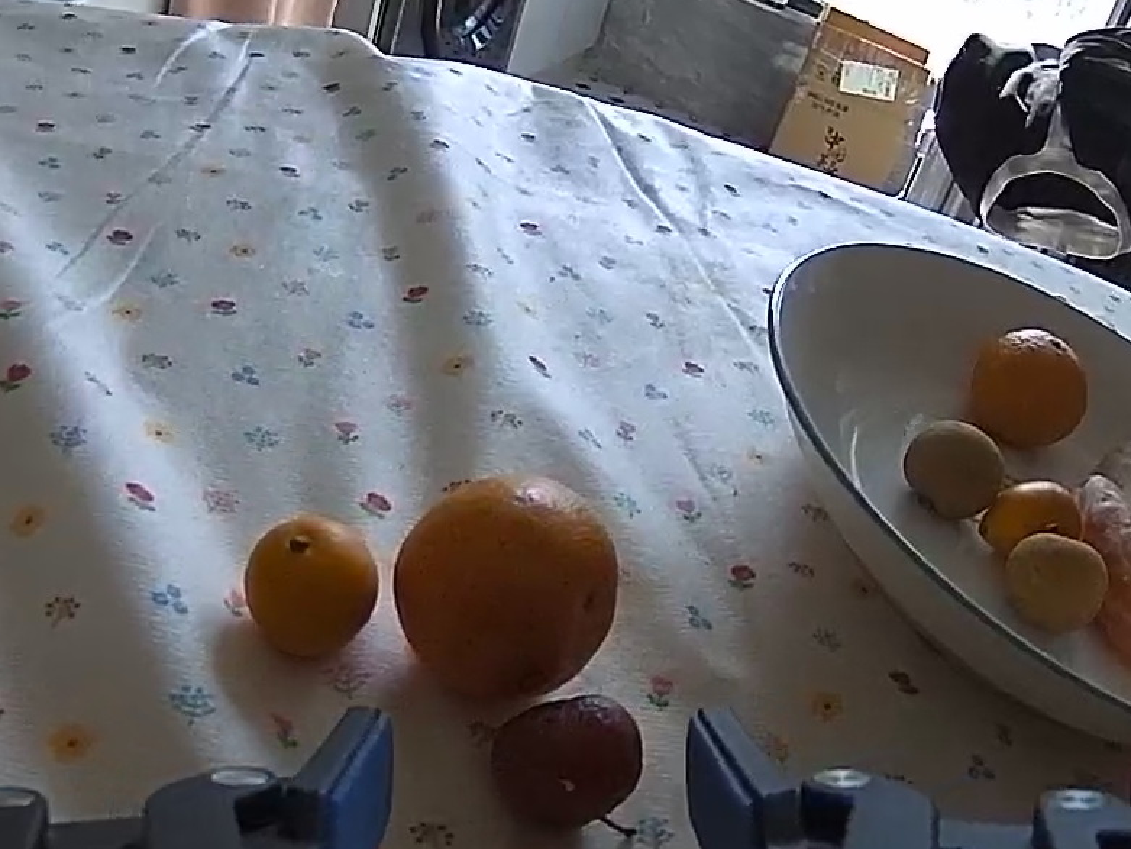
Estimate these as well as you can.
Prompt: In image coordinates where x increases rightward, what sign, negative or positive, does the horizontal displacement from the much smaller orange fruit @ (310, 584) to the large orange @ (511, 571) have?
Response: positive

Prompt: Pushing the large orange @ (511, 571) in a straight line until it touches the much smaller orange fruit @ (310, 584): which way does the large orange @ (511, 571) travel in the camera's view, left or right?
Response: left

